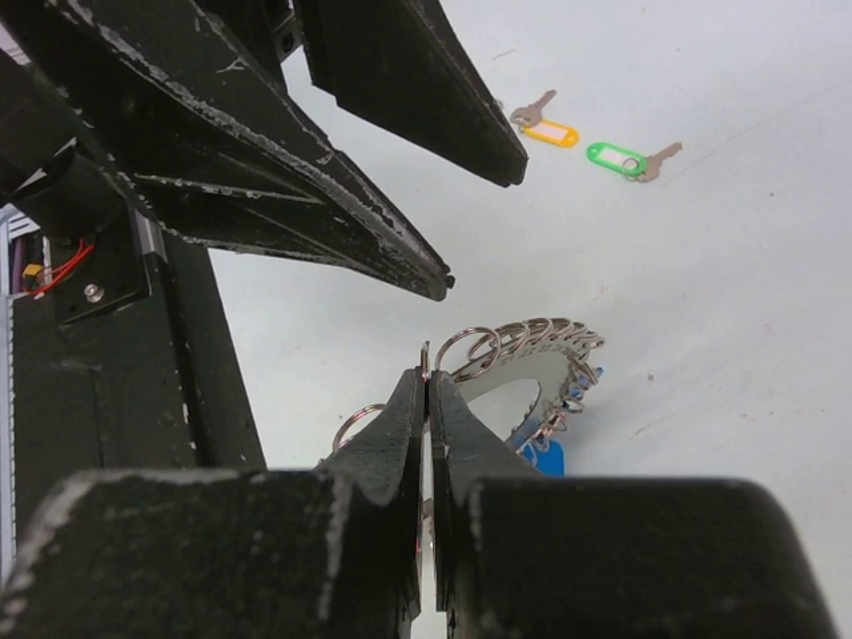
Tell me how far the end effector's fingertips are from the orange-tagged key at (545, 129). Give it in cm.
Something like 36 cm.

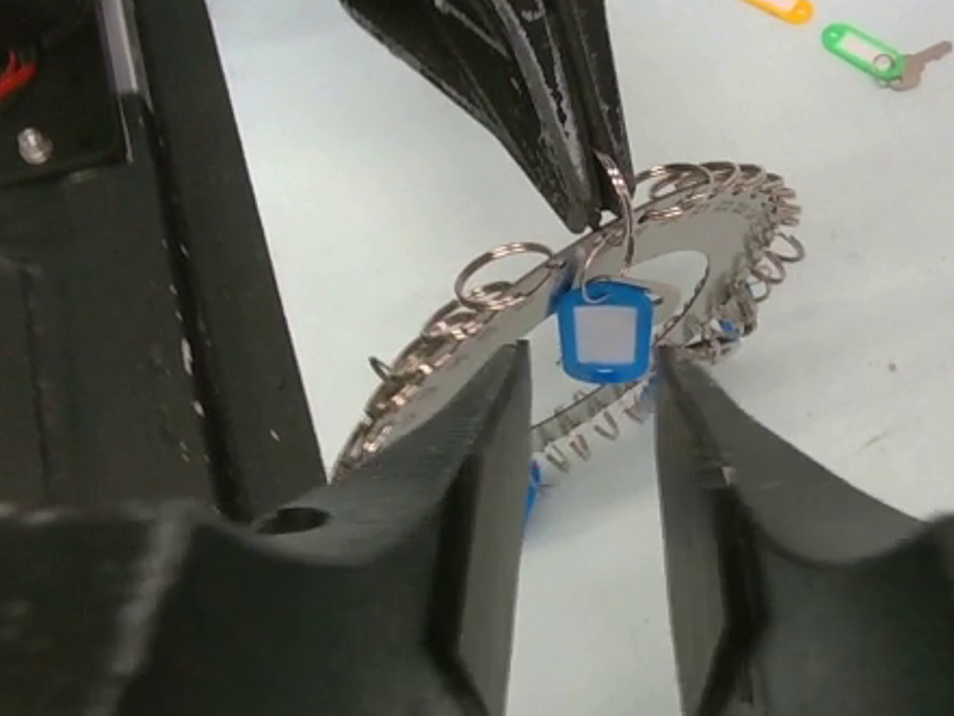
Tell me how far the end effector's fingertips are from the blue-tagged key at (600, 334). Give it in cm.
Something like 4 cm.

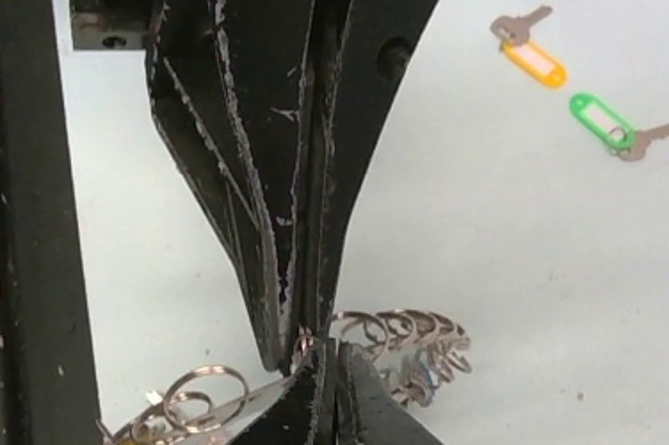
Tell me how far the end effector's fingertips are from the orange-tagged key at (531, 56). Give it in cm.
Something like 38 cm.

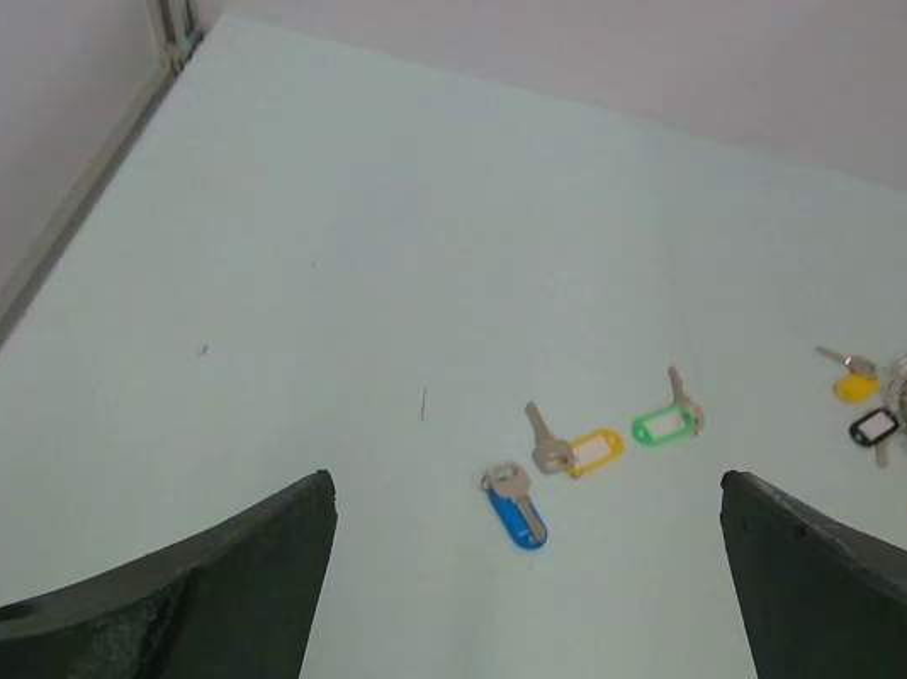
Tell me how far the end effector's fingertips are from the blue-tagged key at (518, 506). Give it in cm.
Something like 25 cm.

